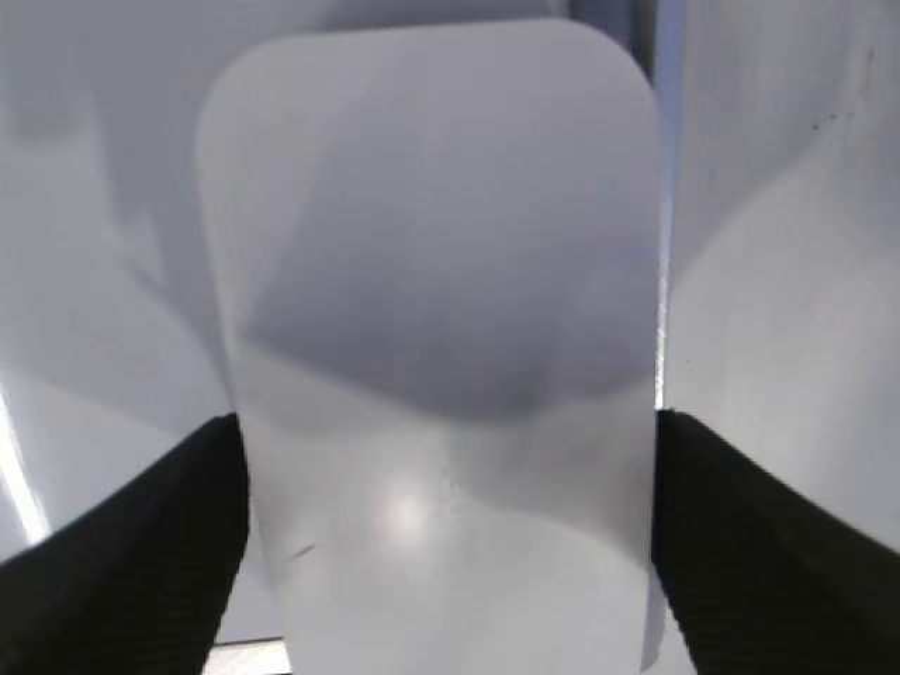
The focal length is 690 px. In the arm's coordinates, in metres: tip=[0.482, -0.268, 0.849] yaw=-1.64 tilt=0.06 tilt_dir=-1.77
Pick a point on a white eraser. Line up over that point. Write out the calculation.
White eraser: at (438, 339)
Spot straight below the gripper: (446, 456)
Error right in the picture ≈ -0.003 m
Error up in the picture ≈ 0.028 m
Picture right, in the arm's axes = (cos(yaw), sin(yaw)) = (cos(-1.64), sin(-1.64)) = (-0.069, -0.998)
Picture up, in the arm's axes = (-sin(yaw), cos(yaw)) = (0.998, -0.069)
Move = error right * picture right + error up * picture up = -0.003 * (-0.069, -0.998) + 0.028 * (0.998, -0.069) = (0.028, 0.001) m
Goal = tip + move = (0.482, -0.268) + (0.028, 0.001) = (0.510, -0.267) m
Length of the move = sqrt(0.028^2 + 0.001^2) = 0.028 m
Lined up before moving (within 0.02 m)? 0.028 >= 0.02, so no
